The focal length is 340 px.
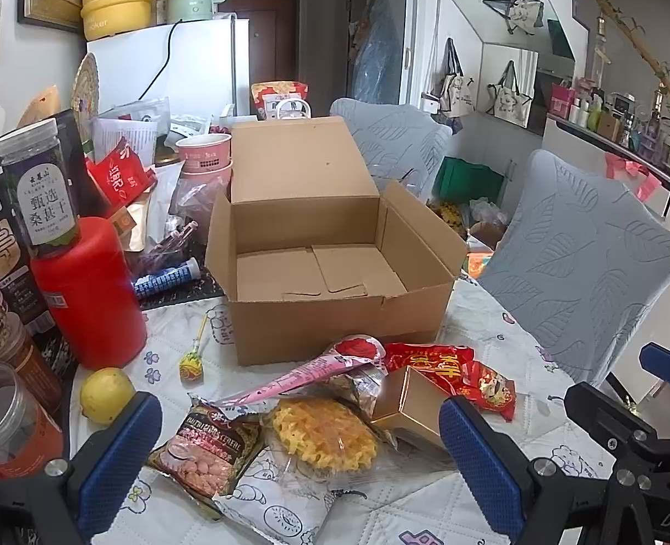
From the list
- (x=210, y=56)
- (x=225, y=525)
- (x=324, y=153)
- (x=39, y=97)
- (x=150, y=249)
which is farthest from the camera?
(x=210, y=56)

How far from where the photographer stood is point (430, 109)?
1.893 meters

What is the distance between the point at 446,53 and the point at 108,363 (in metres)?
2.288

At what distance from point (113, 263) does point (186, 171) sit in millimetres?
232

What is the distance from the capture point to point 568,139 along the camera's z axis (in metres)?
1.289

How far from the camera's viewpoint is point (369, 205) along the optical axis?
0.526 metres

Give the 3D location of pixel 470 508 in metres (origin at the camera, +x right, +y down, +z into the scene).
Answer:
(0.122, 0.195, 0.219)

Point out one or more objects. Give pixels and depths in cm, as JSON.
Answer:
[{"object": "open cardboard box", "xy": [326, 260], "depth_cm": 51.0}, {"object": "pink cone-shaped packet", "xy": [299, 376], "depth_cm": 26.8}, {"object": "white doughnut-print pouch", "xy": [277, 519], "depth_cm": 18.1}, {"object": "lemon", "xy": [106, 395], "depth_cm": 23.5}, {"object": "dark nut packet", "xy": [205, 447], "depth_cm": 22.2}, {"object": "lollipop", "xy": [191, 362], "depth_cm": 30.4}]

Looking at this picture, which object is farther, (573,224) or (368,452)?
(573,224)

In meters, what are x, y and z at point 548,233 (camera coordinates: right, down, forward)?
(0.484, -0.094, 0.651)

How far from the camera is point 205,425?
0.236 meters

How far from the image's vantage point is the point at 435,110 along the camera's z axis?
6.233ft

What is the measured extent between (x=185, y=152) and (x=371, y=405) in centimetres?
41.8

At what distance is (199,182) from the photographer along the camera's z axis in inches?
17.86

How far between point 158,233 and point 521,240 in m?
0.739

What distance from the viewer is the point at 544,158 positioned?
0.646 meters

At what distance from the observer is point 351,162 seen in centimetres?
56.1

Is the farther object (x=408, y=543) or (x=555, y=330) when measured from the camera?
(x=555, y=330)
